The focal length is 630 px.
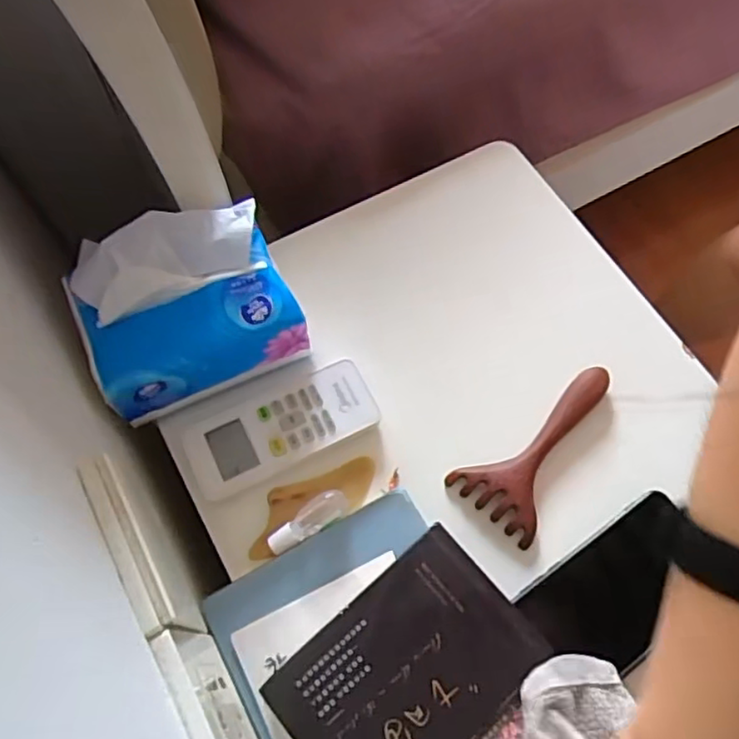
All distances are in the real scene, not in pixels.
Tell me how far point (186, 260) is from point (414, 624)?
0.262m

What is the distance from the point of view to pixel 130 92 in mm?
382

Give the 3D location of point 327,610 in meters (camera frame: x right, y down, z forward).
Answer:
(-0.026, 0.147, 0.386)

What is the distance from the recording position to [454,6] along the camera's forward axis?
53.4 centimetres

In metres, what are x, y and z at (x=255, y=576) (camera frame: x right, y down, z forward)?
(-0.071, 0.128, 0.394)

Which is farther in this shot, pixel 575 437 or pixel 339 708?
pixel 575 437

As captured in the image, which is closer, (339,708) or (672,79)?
(339,708)

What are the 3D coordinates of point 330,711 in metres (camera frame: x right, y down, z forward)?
(-0.021, 0.187, 0.347)

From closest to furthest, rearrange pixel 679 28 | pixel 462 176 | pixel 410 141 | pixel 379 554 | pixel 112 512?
1. pixel 112 512
2. pixel 379 554
3. pixel 462 176
4. pixel 410 141
5. pixel 679 28

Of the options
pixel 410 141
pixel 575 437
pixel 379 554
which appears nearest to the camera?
pixel 379 554

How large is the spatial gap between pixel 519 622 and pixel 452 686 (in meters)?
0.054

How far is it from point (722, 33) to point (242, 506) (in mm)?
775

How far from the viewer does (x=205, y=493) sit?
421mm

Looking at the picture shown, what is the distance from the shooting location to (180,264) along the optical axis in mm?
403

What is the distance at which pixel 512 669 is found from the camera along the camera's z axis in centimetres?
35.9

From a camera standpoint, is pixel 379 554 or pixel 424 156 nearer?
pixel 379 554

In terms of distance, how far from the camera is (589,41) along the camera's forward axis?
0.639 metres

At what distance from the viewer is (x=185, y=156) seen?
424 millimetres

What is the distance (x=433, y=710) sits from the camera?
35.1 cm

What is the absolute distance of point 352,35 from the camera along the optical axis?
1.705 feet

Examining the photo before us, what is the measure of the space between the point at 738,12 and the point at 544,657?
762 millimetres

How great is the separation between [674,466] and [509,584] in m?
0.143

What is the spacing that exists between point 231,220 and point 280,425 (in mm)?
140
